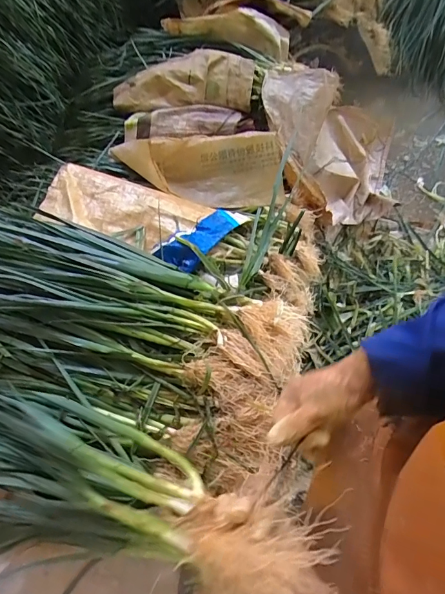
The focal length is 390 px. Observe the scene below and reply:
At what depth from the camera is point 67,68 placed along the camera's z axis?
134.6 cm

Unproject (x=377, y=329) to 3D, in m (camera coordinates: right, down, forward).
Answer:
(0.510, 0.107, 1.287)

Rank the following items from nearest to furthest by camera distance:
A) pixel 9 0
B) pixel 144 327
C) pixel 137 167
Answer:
1. pixel 144 327
2. pixel 137 167
3. pixel 9 0

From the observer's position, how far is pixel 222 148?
101.1cm

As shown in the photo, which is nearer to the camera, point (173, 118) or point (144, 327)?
point (144, 327)

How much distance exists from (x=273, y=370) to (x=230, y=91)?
865 millimetres

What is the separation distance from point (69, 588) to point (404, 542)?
59.7 centimetres

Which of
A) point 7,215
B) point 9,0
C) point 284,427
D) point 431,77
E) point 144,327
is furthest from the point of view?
point 431,77

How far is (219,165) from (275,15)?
1.995 ft

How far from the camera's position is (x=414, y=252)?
137.9cm

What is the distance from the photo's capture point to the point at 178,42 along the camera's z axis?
1.217 meters

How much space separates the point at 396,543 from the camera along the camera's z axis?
288 millimetres

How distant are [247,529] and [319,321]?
3.159 ft

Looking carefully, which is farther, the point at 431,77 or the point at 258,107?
the point at 431,77

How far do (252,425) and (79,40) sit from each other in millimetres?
1400

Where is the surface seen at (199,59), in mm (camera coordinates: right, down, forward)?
(-68, -705, 1164)

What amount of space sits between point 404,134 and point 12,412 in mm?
1678

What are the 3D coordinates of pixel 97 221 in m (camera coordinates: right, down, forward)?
(-0.286, -0.172, 0.895)

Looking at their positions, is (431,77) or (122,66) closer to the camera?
(122,66)

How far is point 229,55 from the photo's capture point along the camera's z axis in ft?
3.706

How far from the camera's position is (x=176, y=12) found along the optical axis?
138.4cm

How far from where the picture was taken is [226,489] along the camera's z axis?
0.639 metres

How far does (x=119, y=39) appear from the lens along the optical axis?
1422 millimetres
